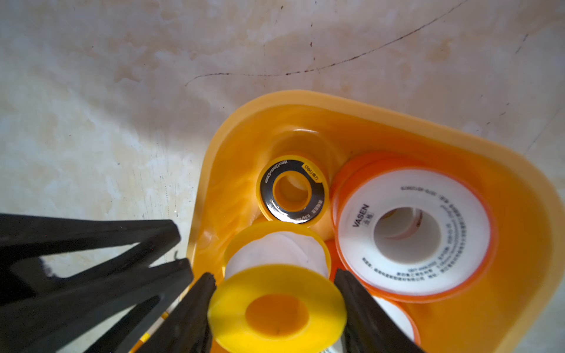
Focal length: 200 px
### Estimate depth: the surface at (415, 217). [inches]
I'd say 4.5 in.

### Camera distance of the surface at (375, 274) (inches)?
Estimated at 4.5 in.

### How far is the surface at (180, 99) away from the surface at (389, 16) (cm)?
Roughly 16.9 cm.

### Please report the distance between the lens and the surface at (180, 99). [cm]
It's roughly 17.4 cm from the lens.

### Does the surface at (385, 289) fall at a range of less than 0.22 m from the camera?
Yes

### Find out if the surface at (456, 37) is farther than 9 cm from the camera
Yes

